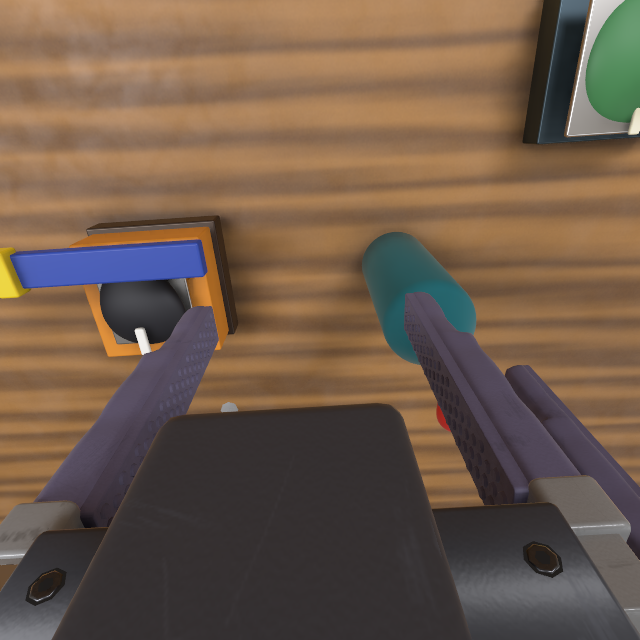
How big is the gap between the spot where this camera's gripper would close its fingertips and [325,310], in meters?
0.260

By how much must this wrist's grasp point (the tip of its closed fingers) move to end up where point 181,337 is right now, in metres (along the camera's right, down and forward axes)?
(-0.045, 0.008, -0.029)

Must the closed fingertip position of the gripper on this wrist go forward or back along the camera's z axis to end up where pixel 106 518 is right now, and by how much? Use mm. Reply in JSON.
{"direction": "back", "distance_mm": 88}

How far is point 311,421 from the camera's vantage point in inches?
1.87

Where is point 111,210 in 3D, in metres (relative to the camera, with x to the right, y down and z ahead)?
(-0.202, -0.106, 0.378)

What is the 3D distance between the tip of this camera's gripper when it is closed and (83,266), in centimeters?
20.4

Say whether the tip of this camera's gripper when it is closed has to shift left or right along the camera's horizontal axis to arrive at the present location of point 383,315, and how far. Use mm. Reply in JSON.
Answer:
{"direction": "right", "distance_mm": 50}

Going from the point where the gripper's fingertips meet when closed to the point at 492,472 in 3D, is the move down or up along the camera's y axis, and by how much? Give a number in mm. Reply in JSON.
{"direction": "down", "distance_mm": 34}

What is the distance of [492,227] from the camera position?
0.391 m

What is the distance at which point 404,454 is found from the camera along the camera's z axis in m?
0.042

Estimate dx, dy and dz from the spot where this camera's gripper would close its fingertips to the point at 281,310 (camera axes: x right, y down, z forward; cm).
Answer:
(-3.8, -0.9, 25.9)

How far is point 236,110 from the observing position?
34.2cm

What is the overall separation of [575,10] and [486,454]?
1.198 feet

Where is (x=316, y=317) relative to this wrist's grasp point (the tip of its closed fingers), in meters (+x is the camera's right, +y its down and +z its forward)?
(0.001, -0.001, 0.264)

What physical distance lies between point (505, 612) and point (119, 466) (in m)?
0.078

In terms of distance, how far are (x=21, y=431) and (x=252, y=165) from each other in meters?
0.447

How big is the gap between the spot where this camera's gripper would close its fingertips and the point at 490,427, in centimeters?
9.4

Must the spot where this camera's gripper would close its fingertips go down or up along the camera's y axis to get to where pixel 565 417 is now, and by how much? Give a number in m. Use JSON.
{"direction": "down", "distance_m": 0.038}

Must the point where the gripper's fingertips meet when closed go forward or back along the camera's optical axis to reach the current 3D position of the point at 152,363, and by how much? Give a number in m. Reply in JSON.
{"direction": "back", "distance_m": 0.044}

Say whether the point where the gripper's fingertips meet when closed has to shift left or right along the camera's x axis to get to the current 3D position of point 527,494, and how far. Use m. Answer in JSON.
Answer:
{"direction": "right", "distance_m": 0.044}
